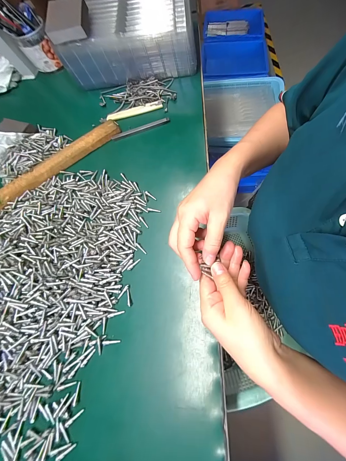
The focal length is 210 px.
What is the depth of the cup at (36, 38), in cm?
50.2
